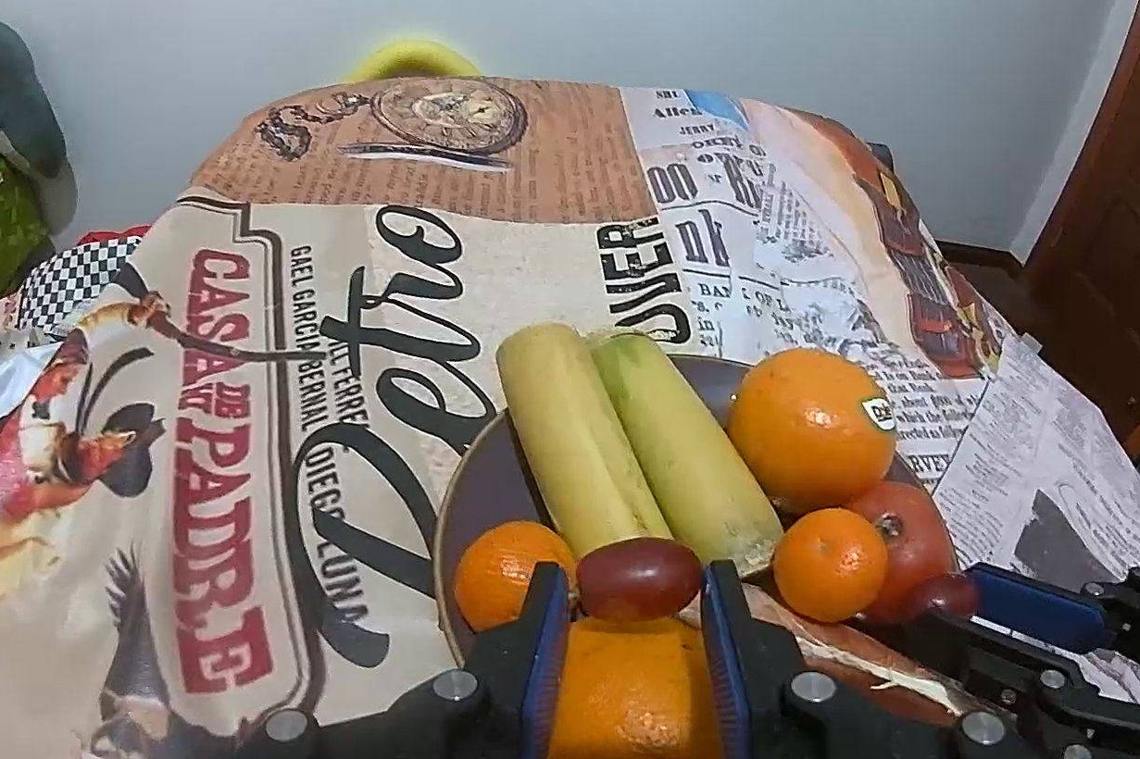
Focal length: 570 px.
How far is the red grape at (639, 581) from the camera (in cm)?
12.4
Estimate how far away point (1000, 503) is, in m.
0.250
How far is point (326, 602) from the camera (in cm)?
16.4
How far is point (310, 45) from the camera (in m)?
0.797
